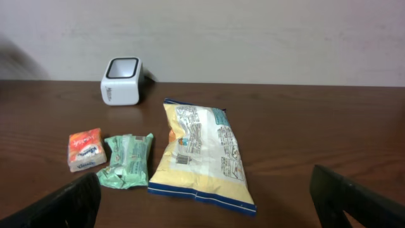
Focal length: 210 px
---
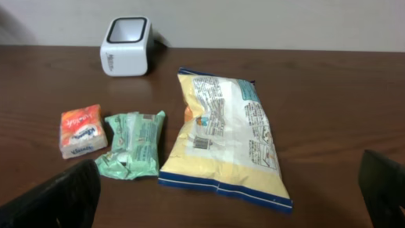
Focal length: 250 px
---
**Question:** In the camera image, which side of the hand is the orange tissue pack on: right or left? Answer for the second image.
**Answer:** left

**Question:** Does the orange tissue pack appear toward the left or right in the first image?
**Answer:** left

